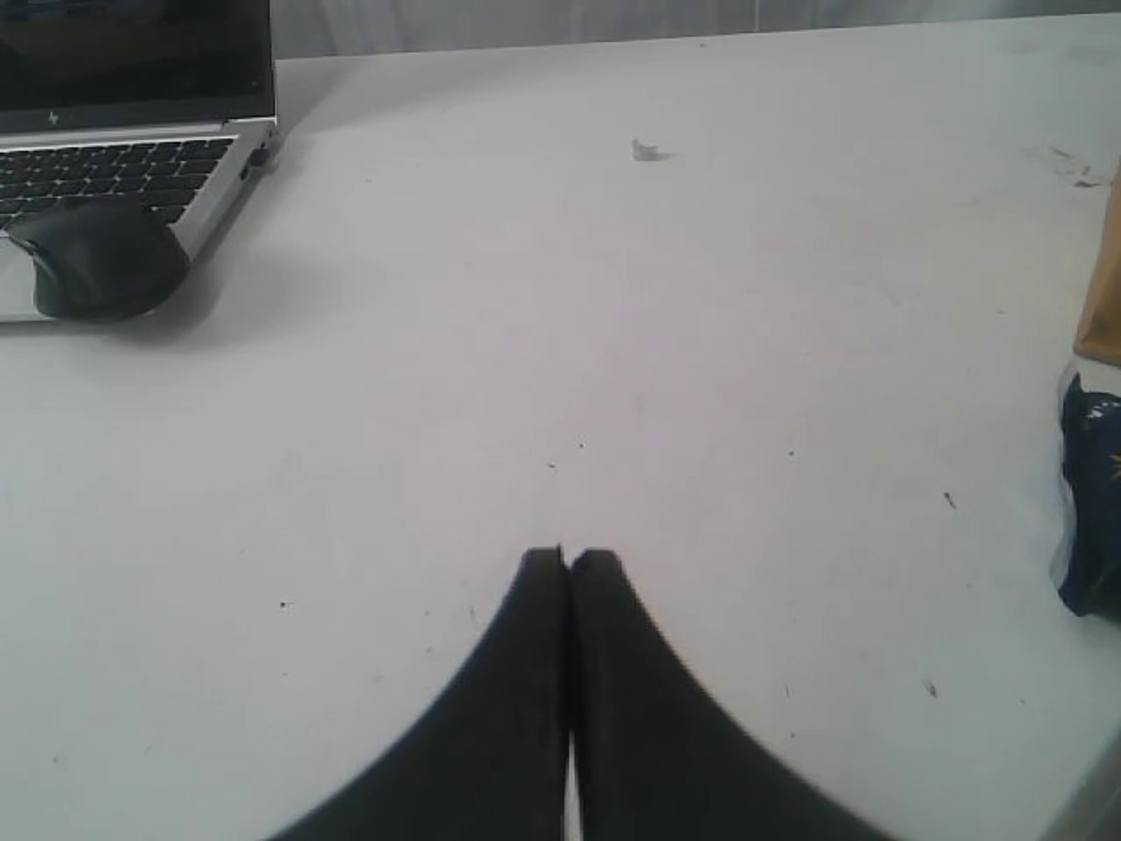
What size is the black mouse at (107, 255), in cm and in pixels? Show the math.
True span ~ 6.2 cm
Edges: (35, 284), (170, 231)
Span in the image = sqrt((170 - 35)**2 + (284 - 231)**2) = 145 px
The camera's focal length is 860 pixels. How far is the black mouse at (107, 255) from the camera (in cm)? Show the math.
Distance from the camera = focal length * true span / span in the image = 860 * 6.2 / 145 = 36.8 cm
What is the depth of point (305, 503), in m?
0.312
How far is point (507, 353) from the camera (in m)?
0.371
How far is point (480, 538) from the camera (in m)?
0.294
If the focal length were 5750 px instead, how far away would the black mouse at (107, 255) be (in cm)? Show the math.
Distance from the camera = focal length * true span / span in the image = 5750 * 6.2 / 145 = 245.9 cm
